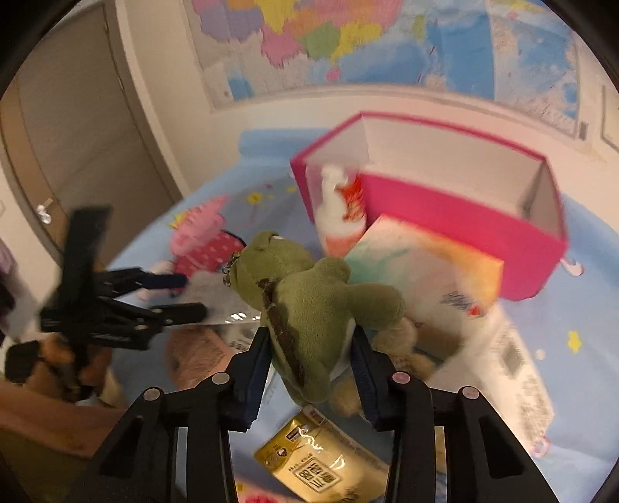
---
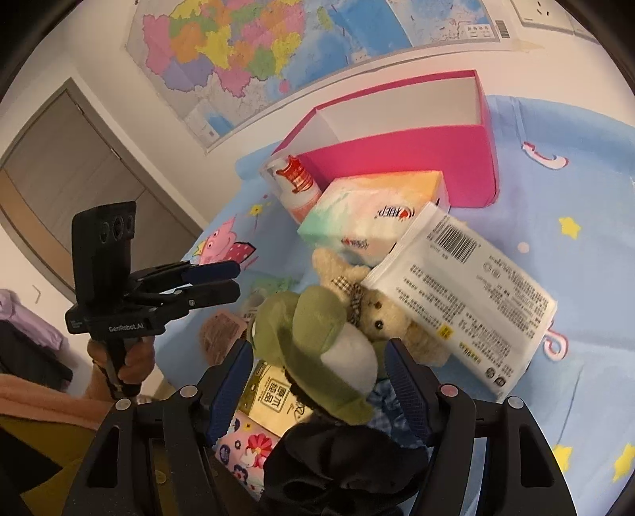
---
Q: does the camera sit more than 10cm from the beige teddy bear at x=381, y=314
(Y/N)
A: Y
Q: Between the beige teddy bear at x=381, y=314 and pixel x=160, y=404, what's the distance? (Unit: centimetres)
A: roughly 13.9cm
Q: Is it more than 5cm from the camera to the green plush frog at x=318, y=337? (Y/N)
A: Y
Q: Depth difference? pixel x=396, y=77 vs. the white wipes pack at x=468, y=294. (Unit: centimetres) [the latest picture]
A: Estimated 14.4cm.
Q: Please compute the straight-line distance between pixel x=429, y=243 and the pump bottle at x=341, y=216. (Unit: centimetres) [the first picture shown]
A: It comes to 7.6cm.
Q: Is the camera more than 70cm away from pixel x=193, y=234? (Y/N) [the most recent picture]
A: Y
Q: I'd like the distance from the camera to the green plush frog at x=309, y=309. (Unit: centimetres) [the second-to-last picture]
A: Around 10.6cm.
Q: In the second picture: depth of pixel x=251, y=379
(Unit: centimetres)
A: Roughly 19.2cm.
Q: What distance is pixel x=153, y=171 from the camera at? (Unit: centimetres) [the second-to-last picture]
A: Roughly 108.3cm.
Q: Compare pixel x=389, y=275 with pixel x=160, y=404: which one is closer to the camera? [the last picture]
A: Pixel x=160, y=404 is closer.
